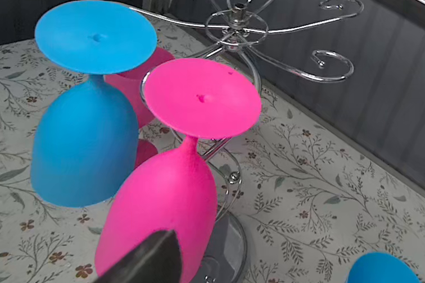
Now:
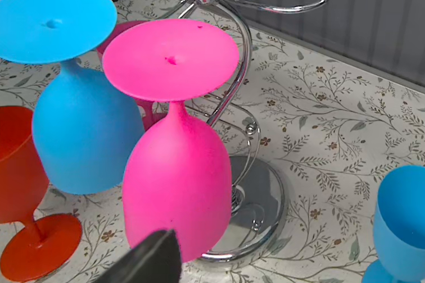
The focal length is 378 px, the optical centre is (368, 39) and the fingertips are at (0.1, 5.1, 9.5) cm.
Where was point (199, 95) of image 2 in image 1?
[219, 136]
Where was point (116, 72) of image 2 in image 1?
[152, 97]
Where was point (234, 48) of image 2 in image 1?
[258, 100]
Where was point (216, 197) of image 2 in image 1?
[196, 239]
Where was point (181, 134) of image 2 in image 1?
[185, 168]
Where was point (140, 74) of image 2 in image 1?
[173, 105]
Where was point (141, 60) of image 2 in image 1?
[176, 92]
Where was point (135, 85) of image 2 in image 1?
[166, 113]
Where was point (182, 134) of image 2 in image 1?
[186, 169]
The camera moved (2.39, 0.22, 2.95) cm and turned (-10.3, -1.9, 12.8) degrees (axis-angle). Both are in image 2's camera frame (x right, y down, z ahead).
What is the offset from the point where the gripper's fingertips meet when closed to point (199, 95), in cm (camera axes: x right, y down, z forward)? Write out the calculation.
Match in image 1: (219, 136)
Lens distortion: small
Corrected for the turn = (219, 136) rotated by (10.3, 1.9, -12.8) degrees = (255, 93)
Disparity in x = 255 - 199 = 56 px
Pixels from centre = 255 - 368 = -113 px
Depth = (focal length × move right - pixels from centre × move ahead) / disparity = (378 × 2.39 - (-113) × 2.95) / 56 = (903.42 - (-333.35)) / 56 = 1236.77 / 56 = 22.1 cm
Right of the camera ≈ -9.9 cm
Down from the camera ≈ 3.1 cm
Offset = (right, down, depth) - fingertips = (-9.9, 3.1, 22.1) - (0.1, 5.1, 9.5) = (-10.0, -2.0, 12.6) cm
Between the fingers? no
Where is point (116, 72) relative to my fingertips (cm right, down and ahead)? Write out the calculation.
Match in image 1: (152, 97)
Lens distortion: small
Corrected for the turn = (152, 97) rotated by (10.3, 1.9, -12.8) degrees = (183, 72)
Disparity in x = 183 - 116 = 67 px
Pixels from centre = 183 - 368 = -185 px
Depth = (focal length × move right - pixels from centre × move ahead) / disparity = (378 × 2.39 - (-185) × 2.95) / 67 = (903.42 - (-545.75)) / 67 = 1449.17 / 67 = 21.6 cm
Right of the camera = (x - centre x) × depth / focal length = (116 - 368) × 21.6 / 378 = -14.4 cm
Down from the camera = (y - centre y) × depth / focal length = (72 - 39) × 21.6 / 378 = 1.9 cm
Offset = (right, down, depth) - fingertips = (-14.4, 1.9, 21.6) - (0.1, 5.1, 9.5) = (-14.5, -3.2, 12.1) cm
Between the fingers? no
